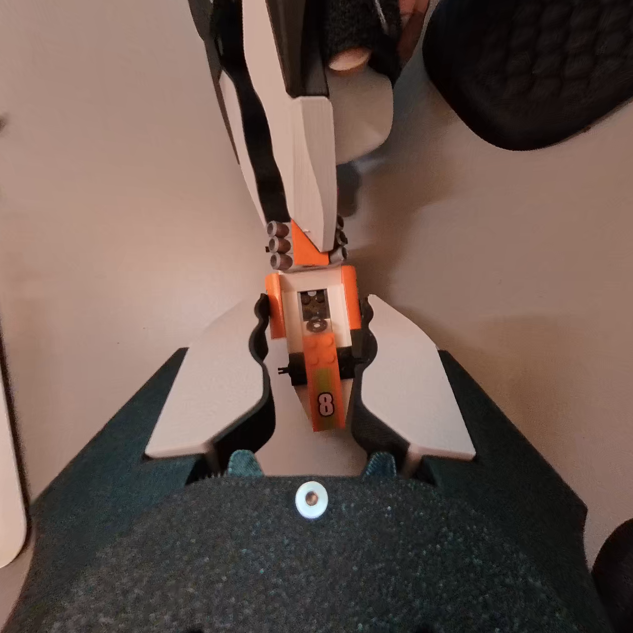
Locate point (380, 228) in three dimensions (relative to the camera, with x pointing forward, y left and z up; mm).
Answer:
(186, -45, 61)

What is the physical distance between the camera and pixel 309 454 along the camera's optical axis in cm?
18.2

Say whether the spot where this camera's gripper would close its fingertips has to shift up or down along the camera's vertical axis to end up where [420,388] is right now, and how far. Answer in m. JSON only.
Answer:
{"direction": "down", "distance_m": 0.030}

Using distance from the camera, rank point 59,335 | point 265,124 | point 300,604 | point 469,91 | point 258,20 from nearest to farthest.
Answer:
point 300,604 → point 258,20 → point 265,124 → point 469,91 → point 59,335

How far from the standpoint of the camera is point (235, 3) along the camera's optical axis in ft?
0.351

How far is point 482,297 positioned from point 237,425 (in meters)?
0.175

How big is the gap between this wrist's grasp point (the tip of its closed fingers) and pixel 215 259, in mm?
96

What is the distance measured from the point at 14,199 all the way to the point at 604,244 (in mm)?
435

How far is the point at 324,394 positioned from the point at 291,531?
0.089 meters

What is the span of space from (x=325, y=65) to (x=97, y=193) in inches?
8.28

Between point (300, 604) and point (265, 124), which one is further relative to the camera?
point (265, 124)

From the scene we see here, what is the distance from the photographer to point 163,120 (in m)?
0.207

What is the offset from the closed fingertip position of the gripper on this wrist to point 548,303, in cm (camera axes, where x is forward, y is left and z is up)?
(2.8, -15.1, -0.1)

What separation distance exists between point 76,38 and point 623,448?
49.7cm

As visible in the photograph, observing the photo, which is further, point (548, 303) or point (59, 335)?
point (59, 335)

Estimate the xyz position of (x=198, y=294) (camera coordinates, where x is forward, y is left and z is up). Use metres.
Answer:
(0.196, 0.087, 0.016)

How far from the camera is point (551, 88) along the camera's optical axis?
0.161 metres

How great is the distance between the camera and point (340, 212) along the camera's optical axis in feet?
0.621

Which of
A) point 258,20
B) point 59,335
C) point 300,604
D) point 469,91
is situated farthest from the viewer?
point 59,335

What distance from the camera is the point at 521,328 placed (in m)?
0.173

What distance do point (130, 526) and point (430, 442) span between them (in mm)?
62

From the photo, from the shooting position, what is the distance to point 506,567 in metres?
0.042

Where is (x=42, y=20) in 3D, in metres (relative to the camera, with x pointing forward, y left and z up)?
(0.222, 0.230, 0.248)

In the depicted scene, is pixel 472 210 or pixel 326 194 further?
pixel 472 210

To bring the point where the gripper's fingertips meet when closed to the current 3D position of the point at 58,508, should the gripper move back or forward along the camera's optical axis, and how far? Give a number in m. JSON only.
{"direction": "back", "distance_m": 0.093}

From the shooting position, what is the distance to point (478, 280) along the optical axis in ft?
0.581

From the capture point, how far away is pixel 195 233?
7.84 inches
